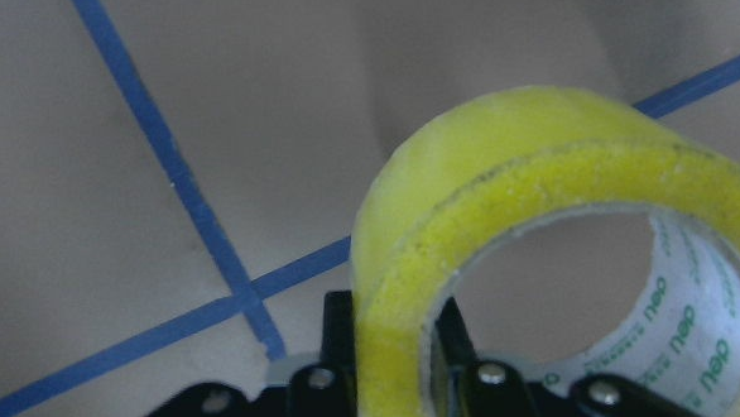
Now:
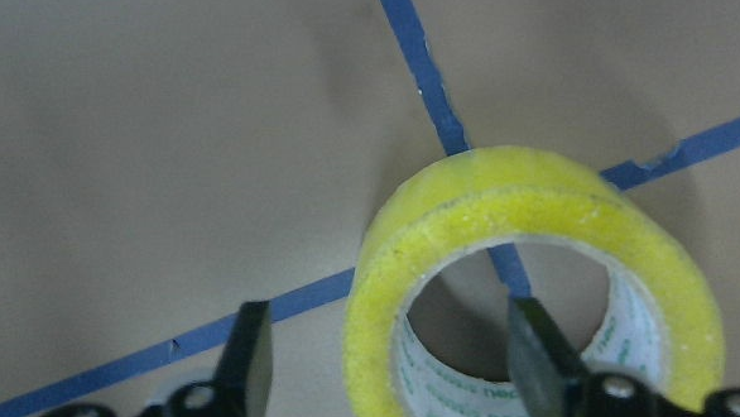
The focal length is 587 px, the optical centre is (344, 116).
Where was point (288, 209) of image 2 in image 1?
[66, 289]
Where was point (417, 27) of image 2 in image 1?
[166, 128]
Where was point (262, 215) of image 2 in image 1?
[42, 296]
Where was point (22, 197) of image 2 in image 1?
out of view
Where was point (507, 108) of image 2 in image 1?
[249, 193]
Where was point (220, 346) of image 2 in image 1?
[13, 416]
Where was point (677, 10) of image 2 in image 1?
[378, 110]
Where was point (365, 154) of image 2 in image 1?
[131, 238]
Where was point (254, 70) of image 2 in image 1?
[24, 169]
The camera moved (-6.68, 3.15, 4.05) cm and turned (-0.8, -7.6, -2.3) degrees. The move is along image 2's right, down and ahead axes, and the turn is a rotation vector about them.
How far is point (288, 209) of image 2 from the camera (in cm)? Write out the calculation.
Match in image 1: (66, 289)
Lens distortion: small
Corrected for the turn = (66, 289) rotated by (0.8, 7.6, 2.3) degrees = (151, 262)
Shift in x = 151 - 288 = -137 px
Pixels from centre = 151 - 344 = -193 px
Depth = (focal length * move right - pixels from centre * move ahead) / shift = (587 * (-6.68) - (-193) * 4.05) / (-137) = (-3921.16 - (-781.65)) / (-137) = -3139.51 / (-137) = 22.9 cm
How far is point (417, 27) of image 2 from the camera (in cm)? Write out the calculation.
Match in image 1: (166, 128)
Lens distortion: small
Corrected for the turn = (166, 128) rotated by (0.8, 7.6, 2.3) degrees = (248, 114)
Shift in x = 248 - 417 = -169 px
Pixels from centre = 248 - 344 = -96 px
Depth = (focal length * move right - pixels from centre * move ahead) / shift = (587 * (-6.68) - (-96) * 4.05) / (-169) = (-3921.16 - (-388.8)) / (-169) = -3532.36 / (-169) = 20.9 cm
